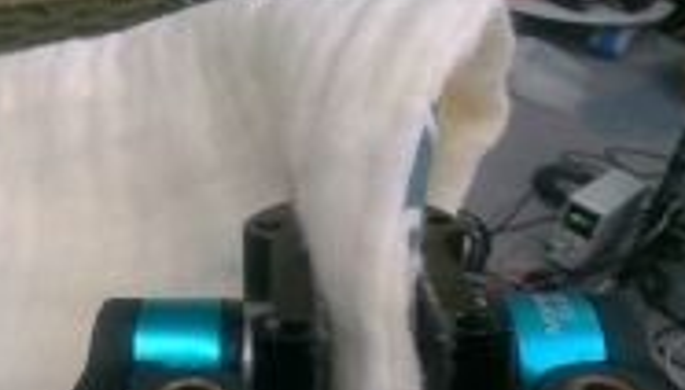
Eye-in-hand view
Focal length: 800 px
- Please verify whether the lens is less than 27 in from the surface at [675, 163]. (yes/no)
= no
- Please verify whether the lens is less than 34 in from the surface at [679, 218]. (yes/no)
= no
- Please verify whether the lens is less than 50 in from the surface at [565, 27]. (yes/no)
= no
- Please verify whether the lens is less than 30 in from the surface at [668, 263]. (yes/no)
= no
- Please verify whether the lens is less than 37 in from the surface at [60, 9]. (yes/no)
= yes
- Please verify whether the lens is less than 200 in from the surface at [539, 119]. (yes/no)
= yes
